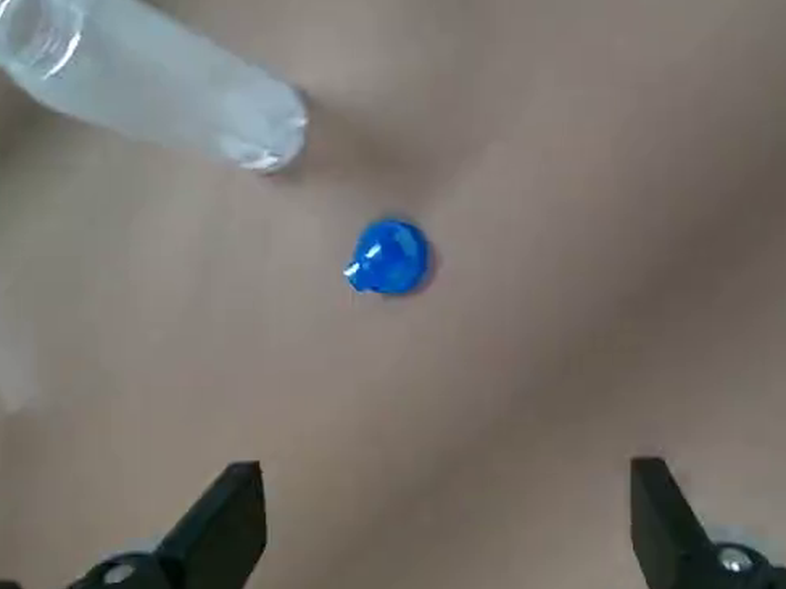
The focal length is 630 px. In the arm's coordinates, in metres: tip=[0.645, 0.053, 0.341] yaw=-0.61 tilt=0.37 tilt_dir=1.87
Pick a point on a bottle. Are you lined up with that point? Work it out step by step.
Bottle: pixel (89, 49)
Where the gripper would land: (605, 360)
Gap right in the picture ~ -0.279 m
Gap up in the picture ~ 0.197 m
Picture right, in the arm's axes = (cos(yaw), sin(yaw)) = (cos(-0.61), sin(-0.61)) = (0.820, -0.573)
Picture up, in the arm's axes = (-sin(yaw), cos(yaw)) = (0.573, 0.820)
Move = gap right * picture right + gap up * picture up = -0.279 * (0.820, -0.573) + 0.197 * (0.573, 0.820) = (-0.116, 0.321) m
Target = tip + move = (0.645, 0.053) + (-0.116, 0.321) = (0.529, 0.374) m
Distance to move = sqrt((-0.116)**2 + 0.321**2) = 0.341 m
Lined up (within 0.02 m)? 0.341 >= 0.02, so no
